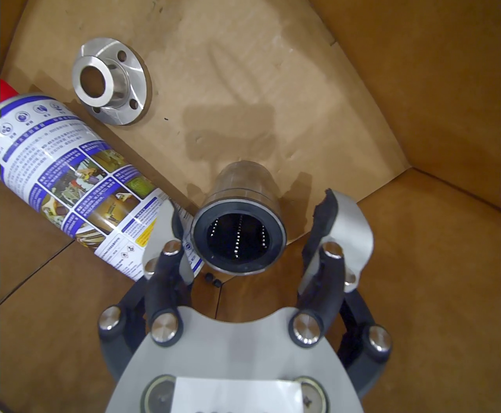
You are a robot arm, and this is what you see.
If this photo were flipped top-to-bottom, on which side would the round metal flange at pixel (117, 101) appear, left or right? left
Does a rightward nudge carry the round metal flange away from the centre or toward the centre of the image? toward the centre
